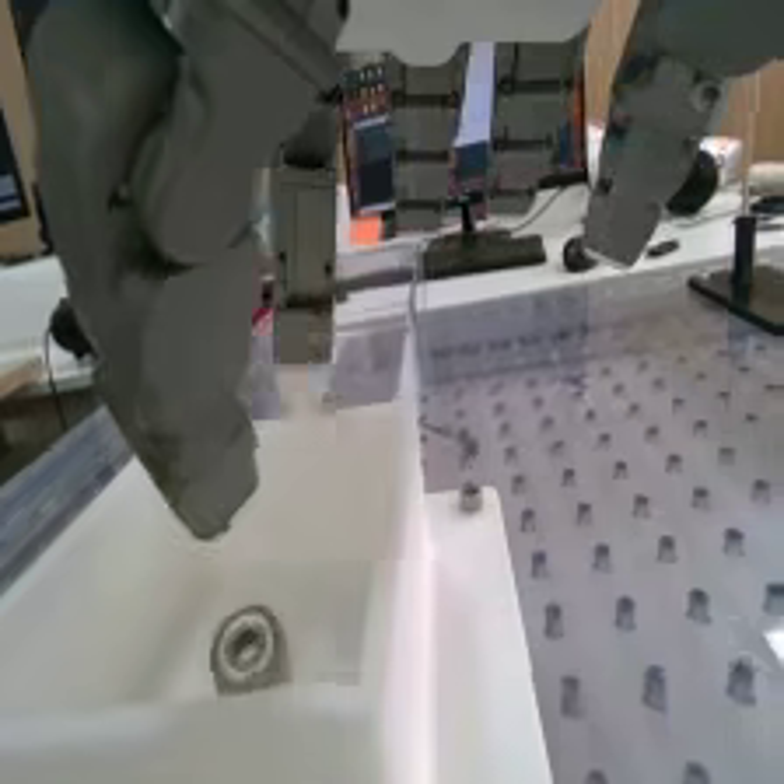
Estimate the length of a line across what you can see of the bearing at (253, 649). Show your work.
True span ~ 2.5 cm
Opposite edges: (211, 649), (285, 649)
Span in the image = 285 - 211 = 74 px
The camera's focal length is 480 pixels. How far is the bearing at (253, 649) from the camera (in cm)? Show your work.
Distance from the camera = focal length * true span / span in the image = 480 * 2.5 / 74 = 16.2 cm
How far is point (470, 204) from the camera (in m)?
1.07
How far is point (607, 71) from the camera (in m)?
2.24
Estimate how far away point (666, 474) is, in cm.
22.1
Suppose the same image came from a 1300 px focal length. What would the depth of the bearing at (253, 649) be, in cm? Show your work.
Distance from the camera = focal length * true span / span in the image = 1300 * 2.5 / 74 = 43.9 cm
